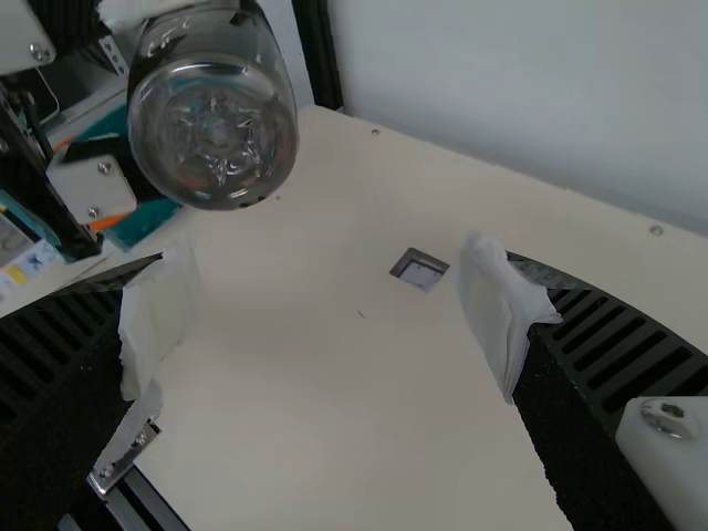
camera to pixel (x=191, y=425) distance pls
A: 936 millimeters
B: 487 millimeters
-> B: 487 millimeters
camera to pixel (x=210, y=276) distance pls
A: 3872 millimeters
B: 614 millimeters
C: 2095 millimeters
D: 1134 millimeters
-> B: 614 millimeters
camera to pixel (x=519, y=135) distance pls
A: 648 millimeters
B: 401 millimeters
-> A: 648 millimeters
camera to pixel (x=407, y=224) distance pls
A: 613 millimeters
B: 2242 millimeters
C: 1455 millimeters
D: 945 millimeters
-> A: 613 millimeters
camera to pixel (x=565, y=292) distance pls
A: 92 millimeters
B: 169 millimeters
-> A: 92 millimeters
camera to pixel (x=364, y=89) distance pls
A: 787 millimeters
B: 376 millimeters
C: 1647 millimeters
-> A: 787 millimeters
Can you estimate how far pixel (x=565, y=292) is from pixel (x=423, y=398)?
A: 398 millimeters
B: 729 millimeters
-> A: 398 millimeters
